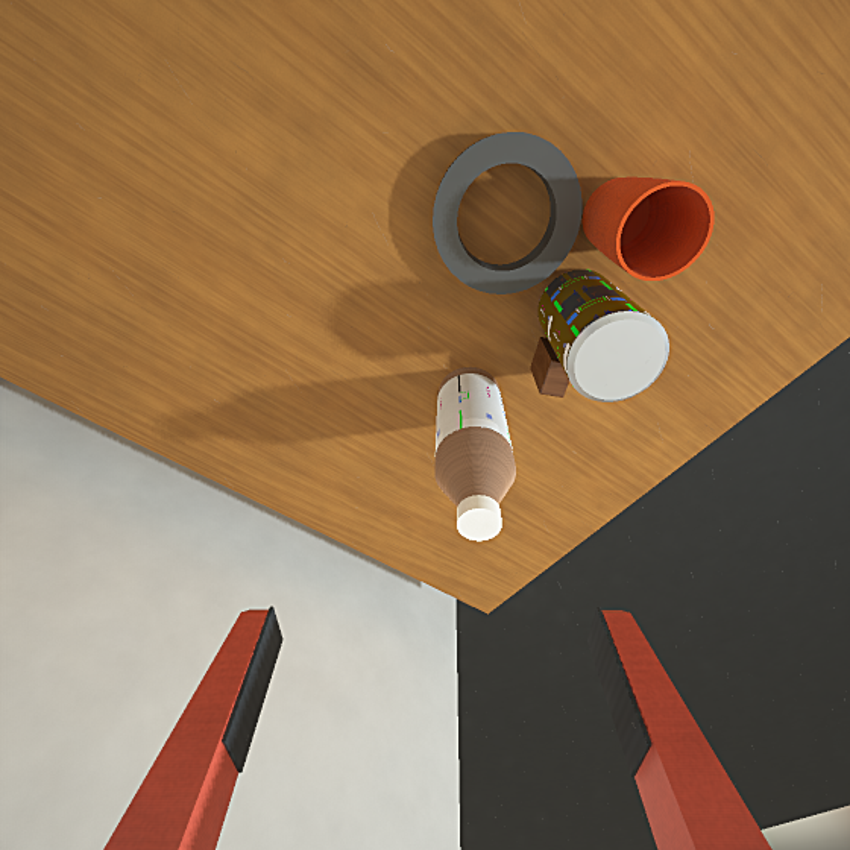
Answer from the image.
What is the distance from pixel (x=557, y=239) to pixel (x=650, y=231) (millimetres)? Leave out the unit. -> 72
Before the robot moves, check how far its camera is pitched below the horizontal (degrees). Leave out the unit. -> 58
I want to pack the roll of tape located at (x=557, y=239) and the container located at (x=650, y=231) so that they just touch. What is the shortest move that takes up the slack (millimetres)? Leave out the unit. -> 6
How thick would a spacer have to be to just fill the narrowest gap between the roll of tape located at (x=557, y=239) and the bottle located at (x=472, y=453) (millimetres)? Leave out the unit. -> 79
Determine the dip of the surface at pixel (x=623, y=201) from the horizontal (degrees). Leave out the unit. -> 90
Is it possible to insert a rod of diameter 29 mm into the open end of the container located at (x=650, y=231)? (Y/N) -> Y
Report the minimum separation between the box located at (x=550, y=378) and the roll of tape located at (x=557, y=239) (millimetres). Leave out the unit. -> 55
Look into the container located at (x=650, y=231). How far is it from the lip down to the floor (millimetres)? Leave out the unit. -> 88
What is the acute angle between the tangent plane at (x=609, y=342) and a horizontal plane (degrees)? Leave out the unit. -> 0
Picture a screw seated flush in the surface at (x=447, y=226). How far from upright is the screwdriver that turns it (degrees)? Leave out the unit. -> 0
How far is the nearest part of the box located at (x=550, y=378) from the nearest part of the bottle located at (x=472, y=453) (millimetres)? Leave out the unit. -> 35
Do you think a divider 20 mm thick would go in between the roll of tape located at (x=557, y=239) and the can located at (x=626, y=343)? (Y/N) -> N
